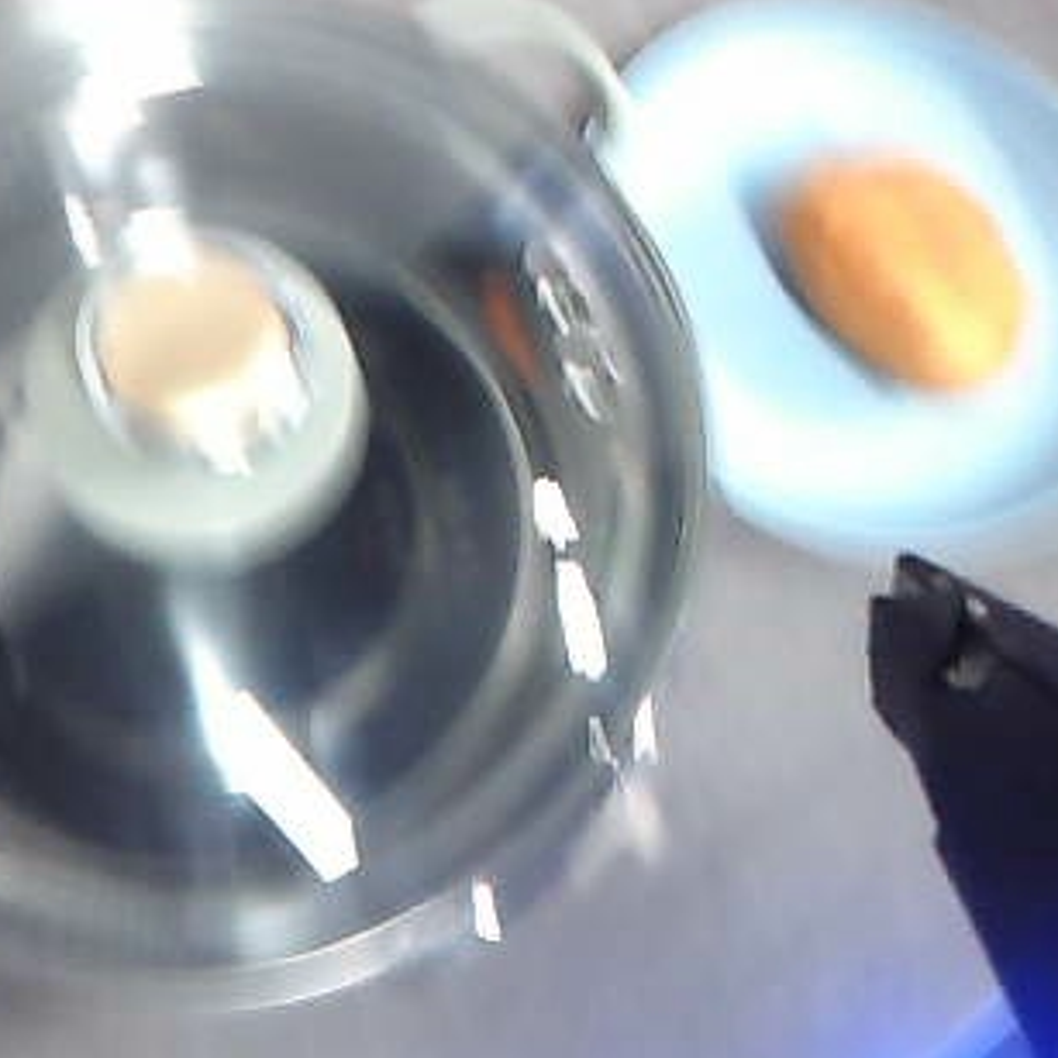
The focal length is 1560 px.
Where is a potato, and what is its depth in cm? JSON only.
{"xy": [897, 263], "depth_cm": 49.7}
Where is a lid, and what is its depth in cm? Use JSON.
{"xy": [167, 473], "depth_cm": 31.7}
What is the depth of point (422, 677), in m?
0.387
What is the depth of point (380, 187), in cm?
42.0
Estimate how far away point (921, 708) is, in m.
0.108
